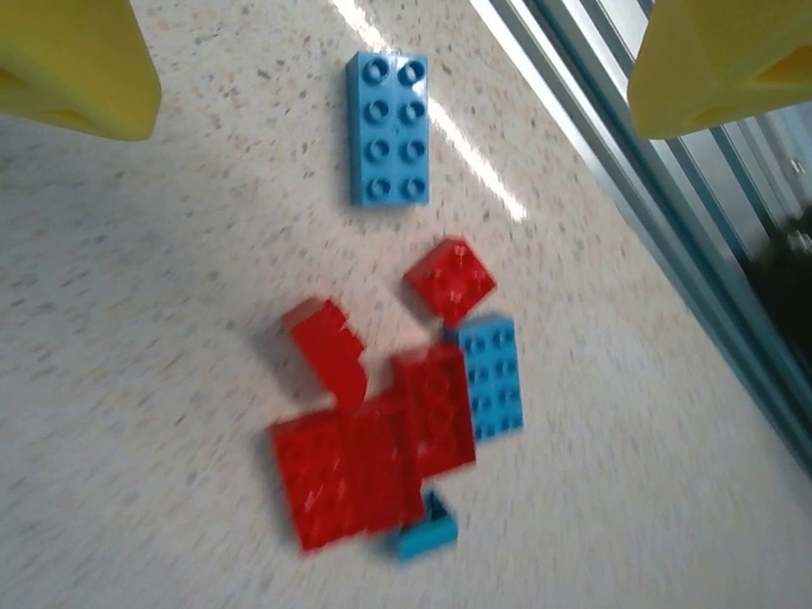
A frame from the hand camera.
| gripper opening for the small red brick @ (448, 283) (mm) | 34 |
